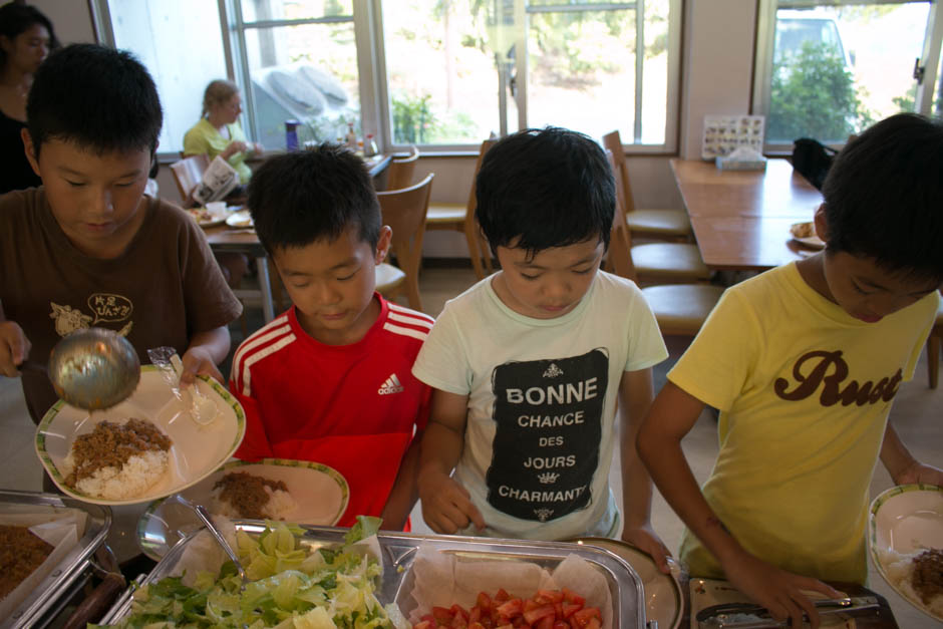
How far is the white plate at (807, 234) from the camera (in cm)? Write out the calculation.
Endpoints: (792, 225), (824, 245)
True span: about 13.9 cm
Apparent span = sqrt((824 - 792)^2 + (245 - 225)^2) = 38 px
Focal length: about 680 px
Distance from the camera = focal length * true span / apparent span = 680 * 13.9 / 38 = 248.7 cm
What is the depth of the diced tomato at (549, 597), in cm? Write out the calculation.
Endpoints: (533, 598), (561, 597)
True span: about 3.2 cm
Apparent span = sqrt((561 - 533)^2 + (598 - 597)^2) = 28 px
Distance from the camera = focal length * true span / apparent span = 680 * 3.2 / 28 = 77.7 cm
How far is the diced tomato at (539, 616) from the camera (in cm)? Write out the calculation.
Endpoints: (523, 617), (554, 617)
True span: about 3.4 cm
Apparent span = 554 - 523 = 31 px
Distance from the camera = focal length * true span / apparent span = 680 * 3.4 / 31 = 74.6 cm
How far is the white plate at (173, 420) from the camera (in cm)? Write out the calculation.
Endpoints: (48, 475), (234, 396)
True span: about 31.8 cm
Apparent span = sqrt((234 - 48)^2 + (475 - 396)^2) = 202 px
Distance from the camera = focal length * true span / apparent span = 680 * 31.8 / 202 = 107.0 cm
